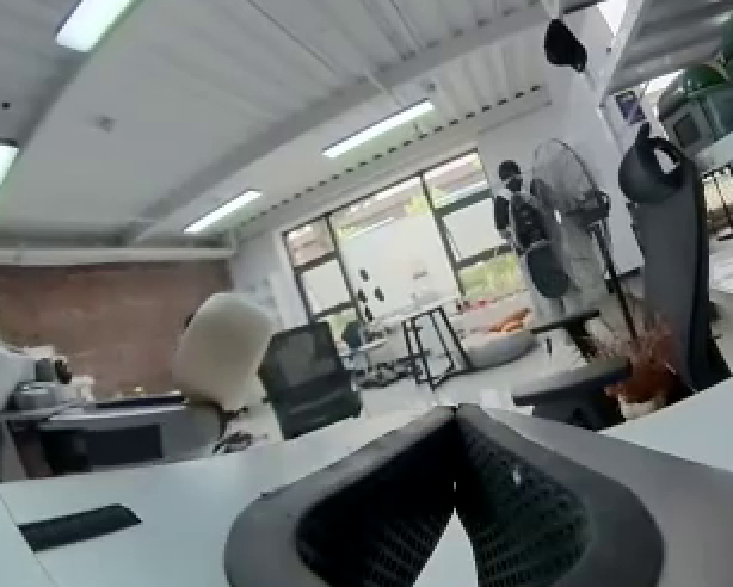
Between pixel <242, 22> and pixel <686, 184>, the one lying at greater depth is pixel <242, 22>.
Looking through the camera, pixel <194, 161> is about 11.7ft away.
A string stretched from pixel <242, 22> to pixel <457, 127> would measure 9.5ft.
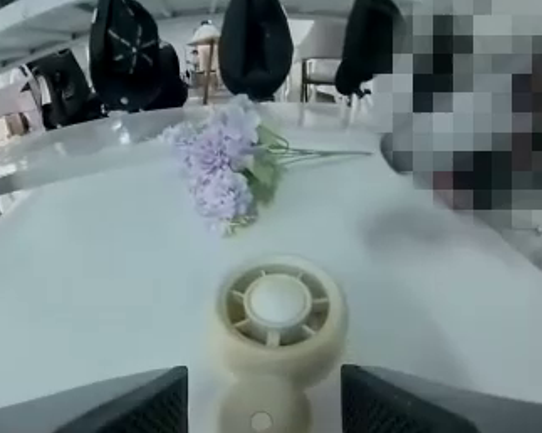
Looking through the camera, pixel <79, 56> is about 3.3ft away.
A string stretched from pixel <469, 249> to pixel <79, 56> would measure 5.4ft.
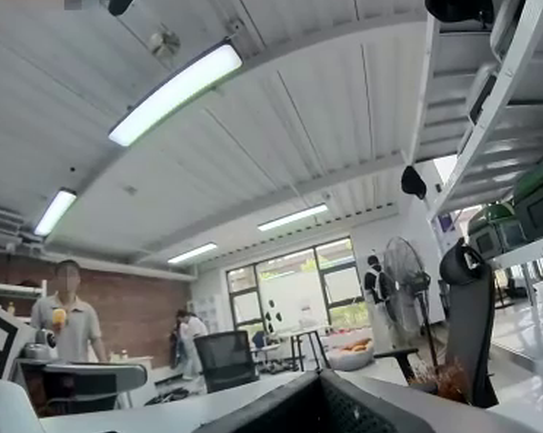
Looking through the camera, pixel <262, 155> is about 9.1ft away.
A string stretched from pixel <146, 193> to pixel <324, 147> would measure 8.0ft.
